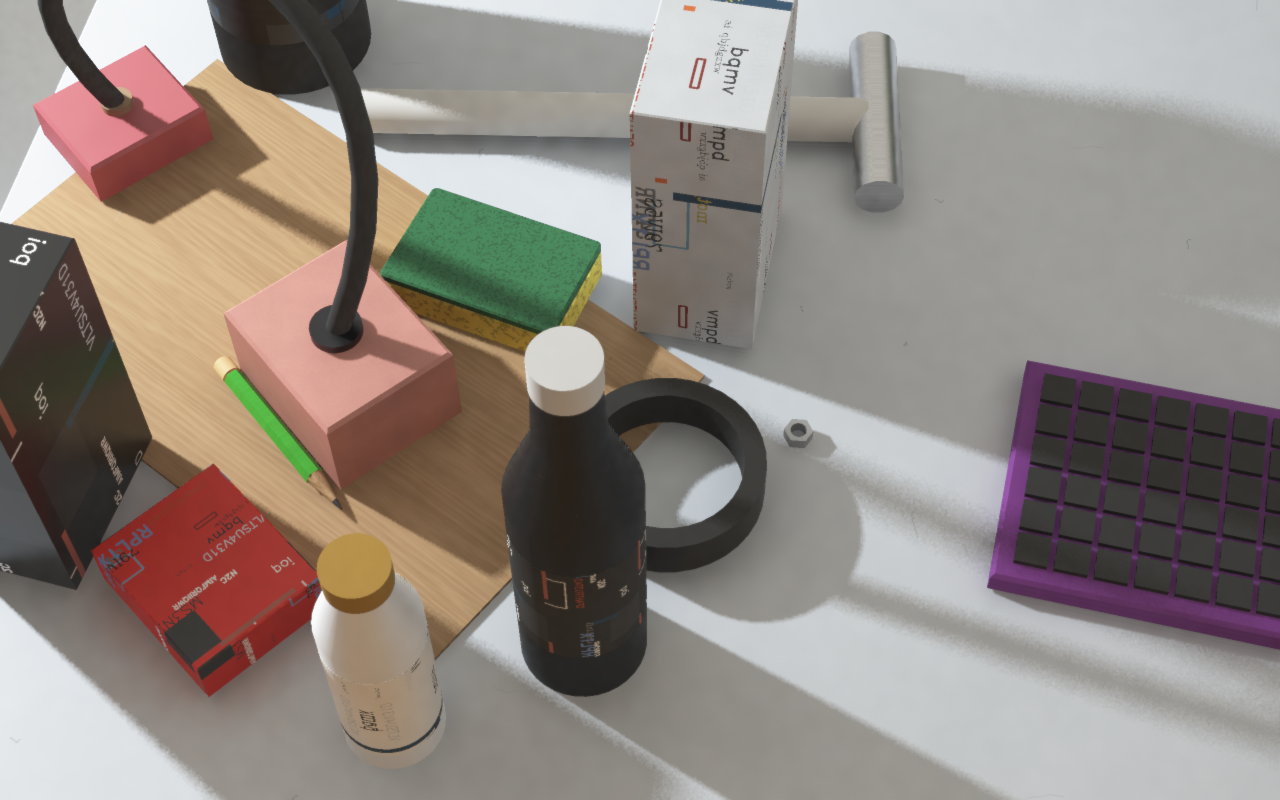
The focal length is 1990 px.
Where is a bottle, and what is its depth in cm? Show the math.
Position in the image: (575, 525)
Edges: (504, 514), (645, 508)
Apparent size = √((645 − 504)² + (514 − 508)²) = 141 px
Actual size ≈ 5.8 cm
Distance = focal length × actual size ÷ apparent size = 1990 × 5.8 ÷ 141 = 81.9 cm
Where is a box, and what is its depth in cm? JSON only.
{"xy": [709, 165], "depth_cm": 91.8}
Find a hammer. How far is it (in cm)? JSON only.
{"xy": [610, 117], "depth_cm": 109.7}
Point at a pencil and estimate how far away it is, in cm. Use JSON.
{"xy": [274, 427], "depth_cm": 99.6}
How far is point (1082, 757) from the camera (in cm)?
90.6
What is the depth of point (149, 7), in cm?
117.7
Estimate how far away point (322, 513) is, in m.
0.979
